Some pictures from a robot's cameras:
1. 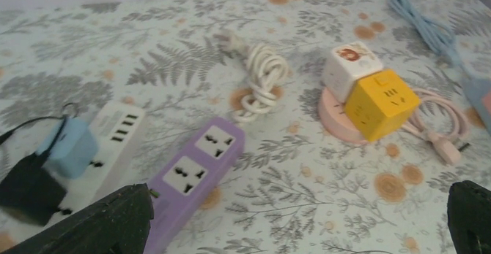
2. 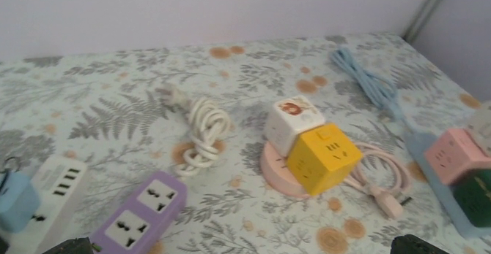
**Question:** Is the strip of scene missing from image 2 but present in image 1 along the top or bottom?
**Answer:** bottom

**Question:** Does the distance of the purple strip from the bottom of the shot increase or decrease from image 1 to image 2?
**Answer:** decrease

